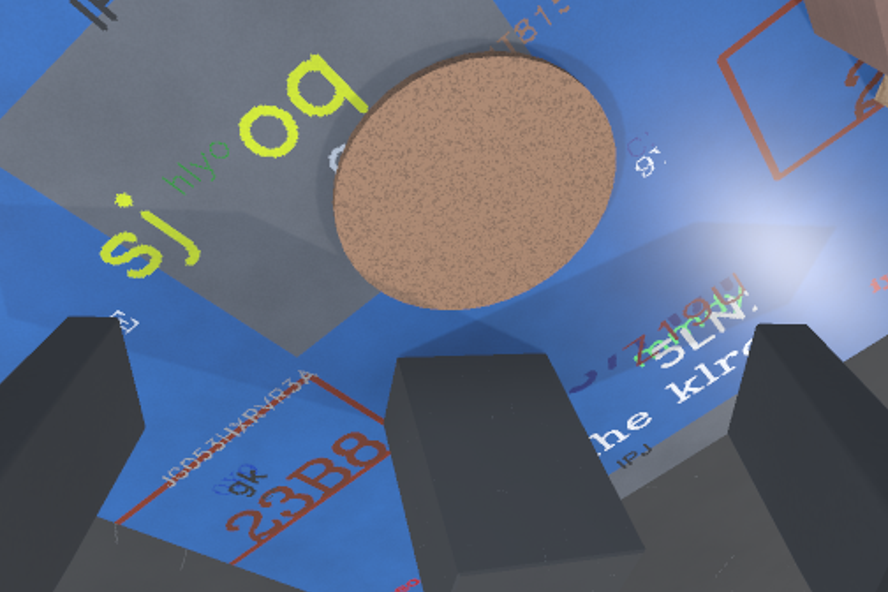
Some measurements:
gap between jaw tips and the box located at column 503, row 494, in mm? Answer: 113 mm.
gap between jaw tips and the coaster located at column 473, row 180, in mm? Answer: 109 mm.
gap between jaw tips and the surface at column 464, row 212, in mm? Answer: 111 mm.
